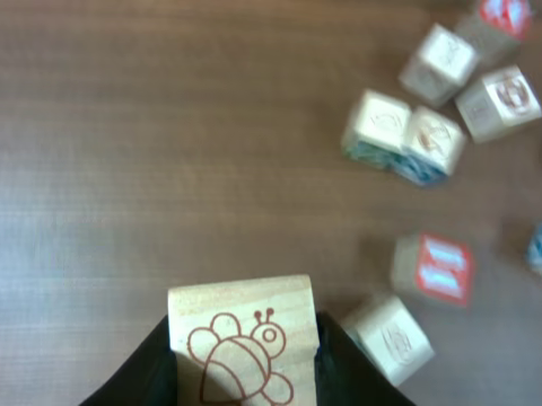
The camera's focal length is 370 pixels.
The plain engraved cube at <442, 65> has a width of 0.04 m.
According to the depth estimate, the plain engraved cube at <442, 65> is 0.24 m from the camera.
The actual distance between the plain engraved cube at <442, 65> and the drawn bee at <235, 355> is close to 0.24 m.
